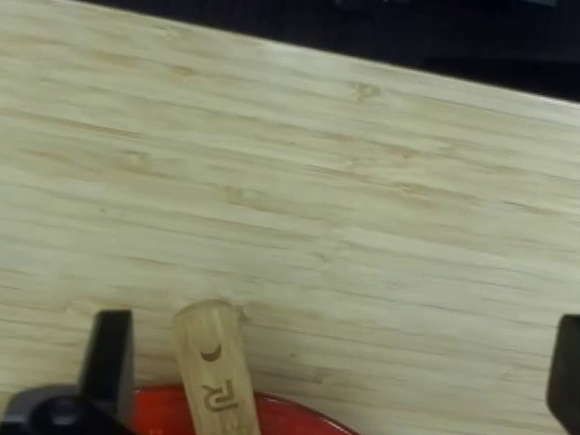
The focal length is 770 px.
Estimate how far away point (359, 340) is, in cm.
31.8
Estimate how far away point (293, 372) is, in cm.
31.8
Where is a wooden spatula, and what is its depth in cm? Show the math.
Position in the image: (207, 333)
Edges: (190, 408), (253, 395)
Size in the image = √((253 − 190)² + (408 − 395)²) = 64 px
Physical size ≈ 2.3 cm
Depth = focal length × physical size ÷ size in the image = 770 × 2.3 ÷ 64 = 27.7 cm
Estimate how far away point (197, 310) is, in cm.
27.0
